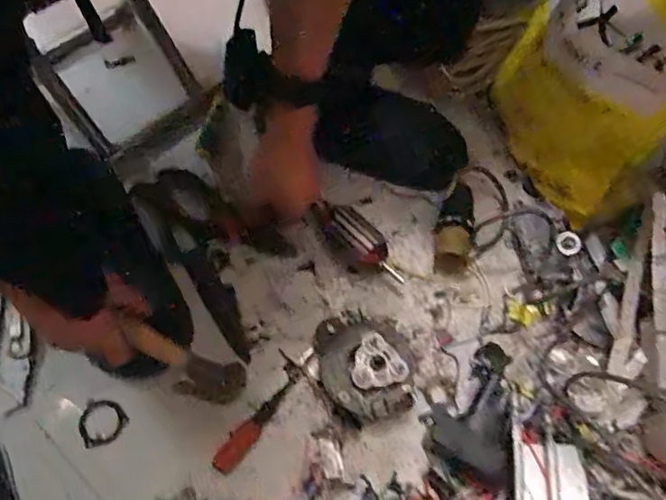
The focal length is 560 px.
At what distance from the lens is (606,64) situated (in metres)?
0.55

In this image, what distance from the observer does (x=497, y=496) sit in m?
0.55

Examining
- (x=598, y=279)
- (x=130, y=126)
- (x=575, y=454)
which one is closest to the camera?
(x=575, y=454)

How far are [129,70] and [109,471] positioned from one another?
54.4 cm

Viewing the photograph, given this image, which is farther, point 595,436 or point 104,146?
point 104,146

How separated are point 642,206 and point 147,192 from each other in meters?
0.57

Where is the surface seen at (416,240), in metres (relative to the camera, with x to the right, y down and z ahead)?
(0.104, -0.012, 0.692)

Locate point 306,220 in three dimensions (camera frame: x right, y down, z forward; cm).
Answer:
(-3.3, -3.7, 69.5)

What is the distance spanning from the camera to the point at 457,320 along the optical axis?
658 millimetres

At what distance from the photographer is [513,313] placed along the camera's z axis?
25.97 inches

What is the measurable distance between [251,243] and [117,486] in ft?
0.99

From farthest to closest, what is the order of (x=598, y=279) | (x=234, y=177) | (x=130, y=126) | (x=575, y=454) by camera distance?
(x=130, y=126)
(x=234, y=177)
(x=598, y=279)
(x=575, y=454)

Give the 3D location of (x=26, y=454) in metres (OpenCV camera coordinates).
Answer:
(-0.313, 0.209, 0.568)

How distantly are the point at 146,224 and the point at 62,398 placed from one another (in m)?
0.21

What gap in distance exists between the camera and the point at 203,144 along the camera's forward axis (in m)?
0.71

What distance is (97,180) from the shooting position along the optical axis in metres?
0.66

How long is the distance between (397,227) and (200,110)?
0.29 meters

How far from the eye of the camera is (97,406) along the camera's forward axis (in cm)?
59.0

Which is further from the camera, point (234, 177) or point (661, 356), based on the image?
point (234, 177)

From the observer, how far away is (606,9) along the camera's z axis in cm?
51.5

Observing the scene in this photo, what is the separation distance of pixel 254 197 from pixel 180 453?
1.028 feet

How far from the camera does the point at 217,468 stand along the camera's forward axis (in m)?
0.57

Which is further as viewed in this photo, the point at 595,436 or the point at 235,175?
the point at 235,175
